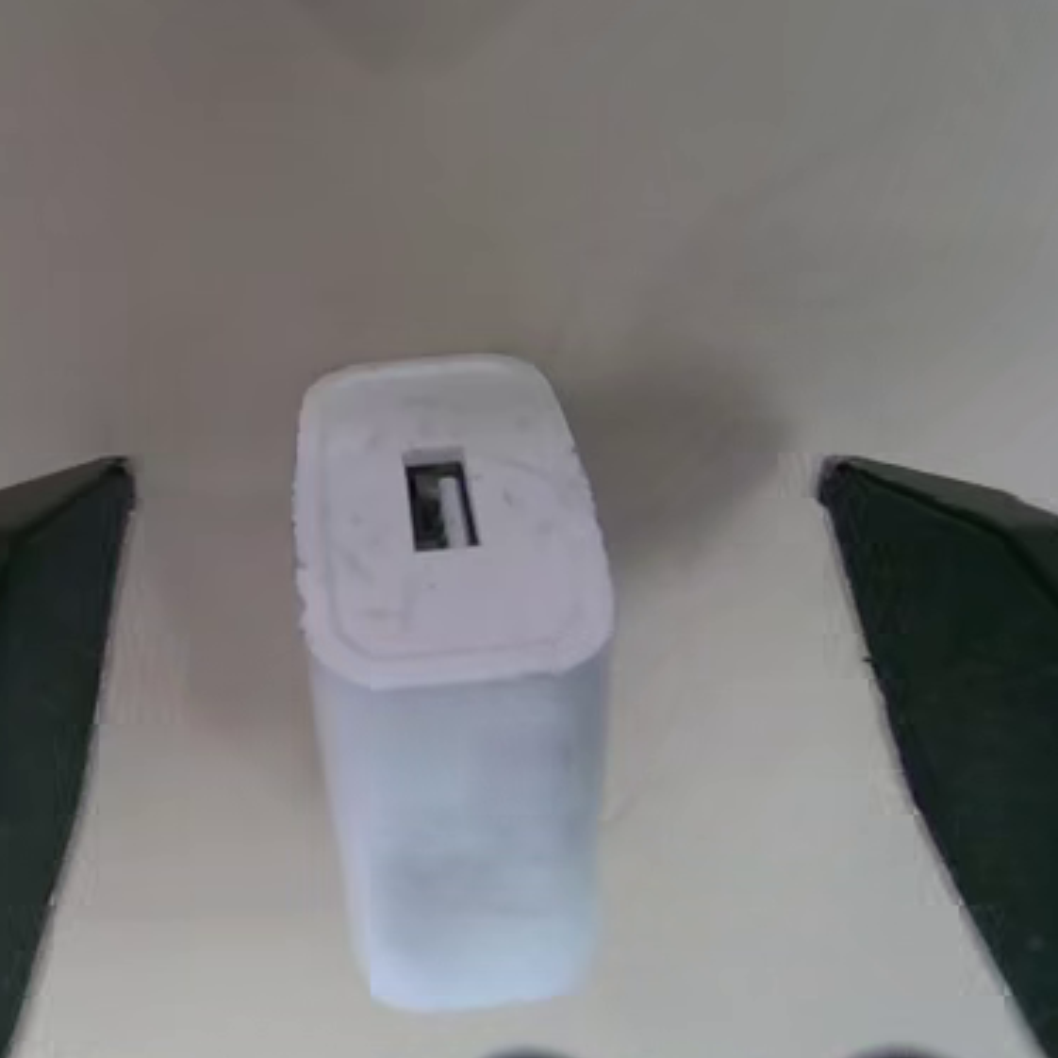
Query: How much is the width of the white charger seen at (451, 660)?
Result: 21 millimeters
Query: how long is the white charger seen at (451, 660)
Result: 60 millimeters
Query: How far is the white charger seen at (451, 660) from where the picture was taken?
Result: 81 millimeters
